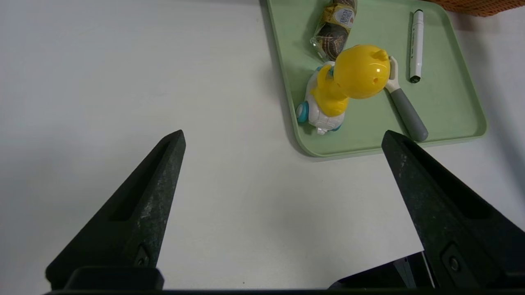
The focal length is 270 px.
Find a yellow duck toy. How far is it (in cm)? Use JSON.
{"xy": [352, 78], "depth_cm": 25.3}
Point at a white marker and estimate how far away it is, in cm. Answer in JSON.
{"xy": [416, 51], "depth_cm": 44.0}
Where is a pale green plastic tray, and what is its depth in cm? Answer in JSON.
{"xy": [441, 96], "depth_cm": 45.2}
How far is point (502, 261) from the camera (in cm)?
6.2
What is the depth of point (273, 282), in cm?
27.8
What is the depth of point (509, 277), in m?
0.061
